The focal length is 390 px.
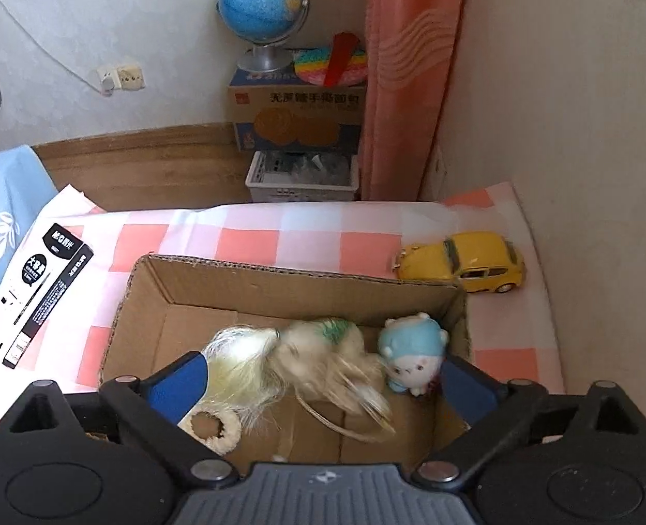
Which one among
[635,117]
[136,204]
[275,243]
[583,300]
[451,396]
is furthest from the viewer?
[136,204]

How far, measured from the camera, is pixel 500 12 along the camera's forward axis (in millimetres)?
381

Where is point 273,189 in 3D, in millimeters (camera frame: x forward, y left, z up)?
(960, 125, 186)

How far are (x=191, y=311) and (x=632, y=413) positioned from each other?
0.298m

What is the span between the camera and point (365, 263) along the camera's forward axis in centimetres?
33.4

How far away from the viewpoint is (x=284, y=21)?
740mm

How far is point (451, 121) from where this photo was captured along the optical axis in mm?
637

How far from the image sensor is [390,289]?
24.9cm

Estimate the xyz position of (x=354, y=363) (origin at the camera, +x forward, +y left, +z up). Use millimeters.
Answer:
(249, -21, -67)

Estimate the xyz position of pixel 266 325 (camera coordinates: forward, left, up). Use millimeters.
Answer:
(294, 44, -49)

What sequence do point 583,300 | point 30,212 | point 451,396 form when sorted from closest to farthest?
point 451,396 → point 583,300 → point 30,212

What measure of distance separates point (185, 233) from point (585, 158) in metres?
0.362

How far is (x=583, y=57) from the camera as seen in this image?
0.231 m

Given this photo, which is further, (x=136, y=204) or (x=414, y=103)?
(x=136, y=204)

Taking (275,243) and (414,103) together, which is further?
(414,103)

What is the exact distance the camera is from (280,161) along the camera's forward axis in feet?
3.373

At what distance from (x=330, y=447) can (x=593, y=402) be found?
8.20 inches

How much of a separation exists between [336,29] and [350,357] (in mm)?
957

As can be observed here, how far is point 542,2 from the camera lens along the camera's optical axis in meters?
0.276

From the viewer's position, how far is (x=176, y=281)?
0.902 feet

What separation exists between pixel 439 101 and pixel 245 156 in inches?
28.79

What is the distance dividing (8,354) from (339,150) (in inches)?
34.22

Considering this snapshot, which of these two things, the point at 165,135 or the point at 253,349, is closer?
the point at 253,349
